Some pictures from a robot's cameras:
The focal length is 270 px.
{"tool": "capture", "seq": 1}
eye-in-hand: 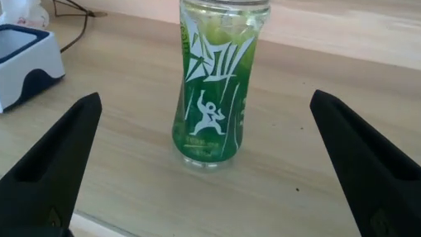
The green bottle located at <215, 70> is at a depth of 7.9 inches.
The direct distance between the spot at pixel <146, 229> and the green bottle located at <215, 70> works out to 5.7 inches.
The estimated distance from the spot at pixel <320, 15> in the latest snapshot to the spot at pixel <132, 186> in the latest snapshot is 18.6 inches.
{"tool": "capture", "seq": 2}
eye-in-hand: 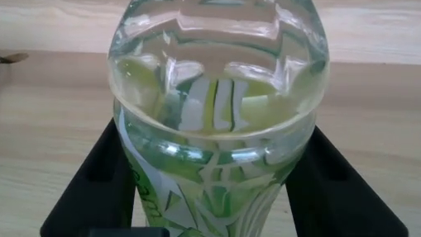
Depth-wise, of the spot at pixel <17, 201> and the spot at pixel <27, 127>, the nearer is the spot at pixel <17, 201>.
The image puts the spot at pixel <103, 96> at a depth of 15.0 inches.
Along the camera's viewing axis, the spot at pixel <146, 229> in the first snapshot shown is 9.0 inches out.
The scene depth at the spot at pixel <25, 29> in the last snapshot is 19.7 inches.
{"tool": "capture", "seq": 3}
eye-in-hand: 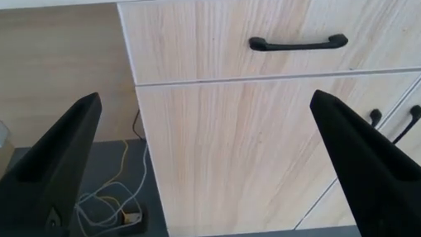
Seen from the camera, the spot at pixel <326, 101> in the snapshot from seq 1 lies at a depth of 4.6 inches.
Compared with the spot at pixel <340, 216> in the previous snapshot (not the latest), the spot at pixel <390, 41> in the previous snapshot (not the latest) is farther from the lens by 14.1 inches.
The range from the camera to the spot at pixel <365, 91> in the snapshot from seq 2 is 15.3 inches.
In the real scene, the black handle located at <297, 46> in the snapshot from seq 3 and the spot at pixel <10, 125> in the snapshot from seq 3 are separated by 49.5 inches, point to point.
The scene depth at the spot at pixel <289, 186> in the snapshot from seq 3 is 32.2 inches.
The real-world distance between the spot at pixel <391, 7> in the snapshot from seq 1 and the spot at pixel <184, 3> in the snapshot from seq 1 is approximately 18.4 inches.
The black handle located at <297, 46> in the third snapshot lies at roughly 15.2 inches from the camera.
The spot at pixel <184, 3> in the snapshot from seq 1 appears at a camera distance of 7.3 inches.
